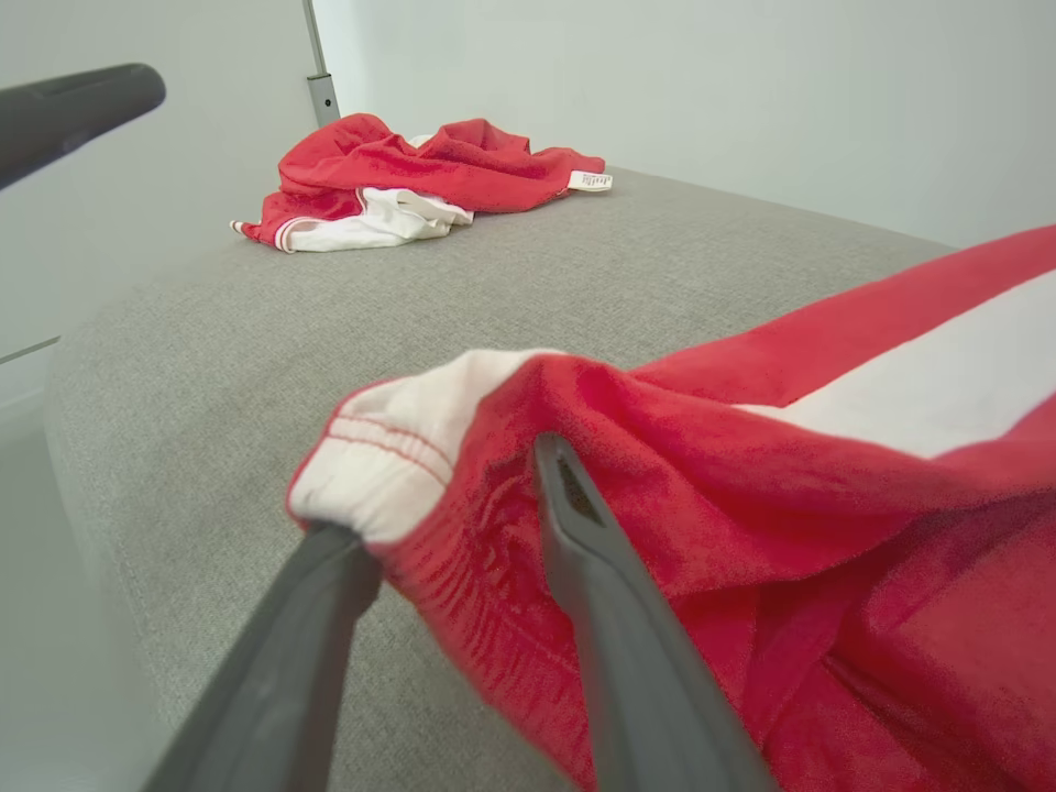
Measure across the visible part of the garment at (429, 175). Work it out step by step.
Physical size ~ 26.1 cm
Edge pixels: (280, 186), (604, 164)
Apparent size = sqrt((604 - 280)**2 + (186 - 164)**2) = 325 px
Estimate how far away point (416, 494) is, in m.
0.094
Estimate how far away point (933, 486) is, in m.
0.102
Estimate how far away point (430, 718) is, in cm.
14.6
